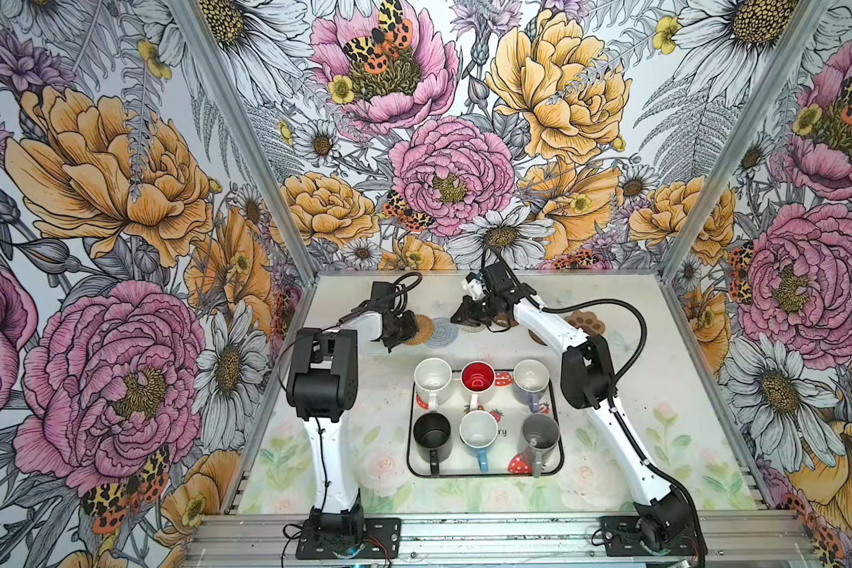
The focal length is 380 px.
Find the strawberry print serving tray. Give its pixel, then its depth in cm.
(501, 436), 89.2 cm
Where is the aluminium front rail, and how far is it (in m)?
(211, 540), 0.767 m
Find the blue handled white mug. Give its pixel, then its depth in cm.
(478, 429), 85.9 cm
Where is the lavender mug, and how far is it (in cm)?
(530, 379), 96.6 cm
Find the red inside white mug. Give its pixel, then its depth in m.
(478, 378), 0.965 m
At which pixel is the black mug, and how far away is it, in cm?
(432, 434), 87.5 cm
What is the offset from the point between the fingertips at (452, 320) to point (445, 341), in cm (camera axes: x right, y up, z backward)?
-2.2, -5.9, -1.2
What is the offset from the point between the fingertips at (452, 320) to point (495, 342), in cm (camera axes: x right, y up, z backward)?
12.3, -6.3, -1.6
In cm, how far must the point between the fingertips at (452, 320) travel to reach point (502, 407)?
27.9
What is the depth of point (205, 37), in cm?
75.9
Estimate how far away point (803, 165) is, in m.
0.769
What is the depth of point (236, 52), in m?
0.802
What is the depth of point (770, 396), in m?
0.857
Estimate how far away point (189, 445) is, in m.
0.745
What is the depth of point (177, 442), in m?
0.716
